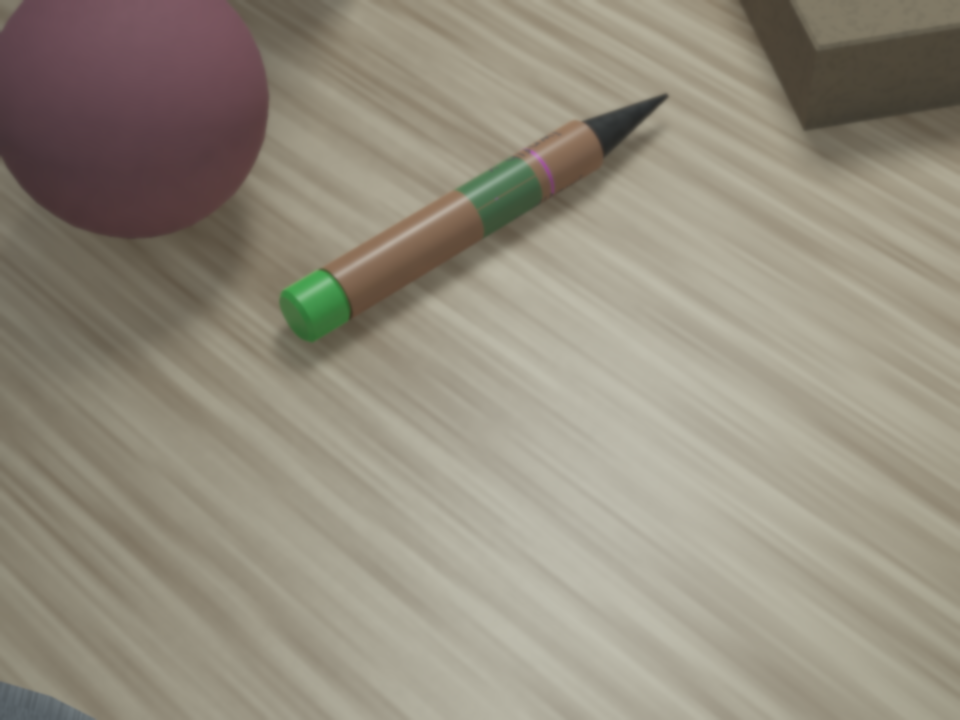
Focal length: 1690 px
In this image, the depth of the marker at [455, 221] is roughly 347 mm.
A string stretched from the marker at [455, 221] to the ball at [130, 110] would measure 69 mm.
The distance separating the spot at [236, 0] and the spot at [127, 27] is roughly 96 mm.
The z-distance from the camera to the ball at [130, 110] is 320 mm.
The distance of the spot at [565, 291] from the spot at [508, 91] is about 64 mm.
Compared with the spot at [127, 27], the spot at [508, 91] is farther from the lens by 68 mm.
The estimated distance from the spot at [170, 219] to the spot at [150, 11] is 41 mm.
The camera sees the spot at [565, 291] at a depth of 348 mm.
